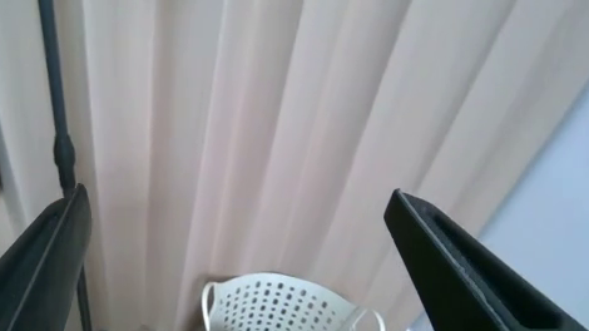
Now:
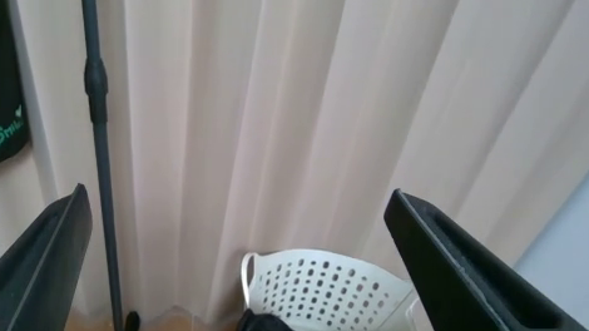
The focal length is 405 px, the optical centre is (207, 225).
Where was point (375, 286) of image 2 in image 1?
[323, 304]
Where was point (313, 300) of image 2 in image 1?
[270, 316]
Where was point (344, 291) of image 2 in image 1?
[297, 308]
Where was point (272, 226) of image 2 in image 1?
[230, 254]
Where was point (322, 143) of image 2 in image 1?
[272, 187]
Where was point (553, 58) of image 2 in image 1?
[463, 120]
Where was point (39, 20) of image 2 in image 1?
[8, 87]
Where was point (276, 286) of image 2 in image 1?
[235, 306]
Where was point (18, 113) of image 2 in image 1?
out of view
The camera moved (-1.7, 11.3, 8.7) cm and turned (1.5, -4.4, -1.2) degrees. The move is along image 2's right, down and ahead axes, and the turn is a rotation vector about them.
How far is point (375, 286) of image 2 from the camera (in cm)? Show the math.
Match in image 1: (323, 304)
Lens distortion: small
Corrected for the turn = (323, 304) rotated by (-1.5, 4.4, 1.2) degrees = (356, 320)
Disparity in y = 320 - 286 = 34 px
Pixels from centre = 320 - 225 = 95 px
Depth = (focal length · move down - pixels from centre · move ahead) / disparity = (405 · 11.3 - 95 · 8.7) / 34 = (4576.5 - 826.5) / 34 = 3750 / 34 = 110.3 cm
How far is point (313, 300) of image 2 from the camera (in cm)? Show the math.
Match in image 1: (270, 316)
Lens distortion: small
Corrected for the turn = (270, 316) rotated by (-1.5, 4.4, 1.2) degrees = (301, 330)
Disparity in y = 330 - 300 = 30 px
Pixels from centre = 330 - 225 = 105 px
Depth = (focal length · move down - pixels from centre · move ahead) / disparity = (405 · 11.3 - 105 · 8.7) / 30 = (4576.5 - 913.5) / 30 = 3663 / 30 = 122.1 cm
